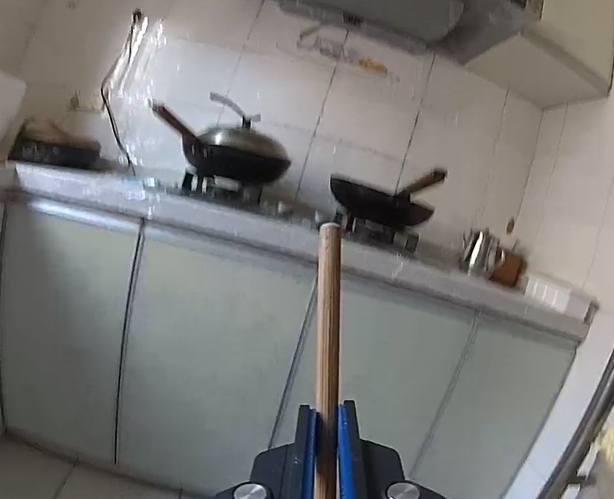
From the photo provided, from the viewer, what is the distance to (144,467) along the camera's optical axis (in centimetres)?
88.3

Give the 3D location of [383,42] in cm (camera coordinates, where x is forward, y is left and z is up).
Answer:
(132.1, -26.4, 76.9)

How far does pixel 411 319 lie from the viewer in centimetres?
87.3

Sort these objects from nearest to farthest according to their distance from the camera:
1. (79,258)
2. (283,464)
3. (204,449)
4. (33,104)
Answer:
1. (283,464)
2. (79,258)
3. (204,449)
4. (33,104)

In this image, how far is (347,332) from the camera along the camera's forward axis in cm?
86.6

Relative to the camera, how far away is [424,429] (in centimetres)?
91.6

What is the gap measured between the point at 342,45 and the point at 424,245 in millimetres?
785

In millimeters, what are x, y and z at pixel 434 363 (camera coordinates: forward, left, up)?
(892, -304, -265)

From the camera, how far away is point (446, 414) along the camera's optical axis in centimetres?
91.6

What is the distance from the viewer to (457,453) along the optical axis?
36.96 inches

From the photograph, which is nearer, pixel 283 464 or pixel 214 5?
pixel 283 464

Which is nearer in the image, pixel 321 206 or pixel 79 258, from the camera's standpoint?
pixel 79 258

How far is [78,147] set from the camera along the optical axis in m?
0.996

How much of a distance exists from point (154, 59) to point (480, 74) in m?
1.194

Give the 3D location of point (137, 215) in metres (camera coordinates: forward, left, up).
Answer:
(0.796, 0.356, 0.081)

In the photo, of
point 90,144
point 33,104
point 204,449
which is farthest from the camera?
point 33,104

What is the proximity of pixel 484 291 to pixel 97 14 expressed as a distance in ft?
5.350

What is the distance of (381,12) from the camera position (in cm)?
117.7

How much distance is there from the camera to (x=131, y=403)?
850 millimetres

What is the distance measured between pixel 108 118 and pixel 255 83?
0.534m

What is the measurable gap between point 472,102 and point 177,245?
118.8 cm

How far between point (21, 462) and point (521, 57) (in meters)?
1.942

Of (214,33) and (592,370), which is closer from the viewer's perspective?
(592,370)
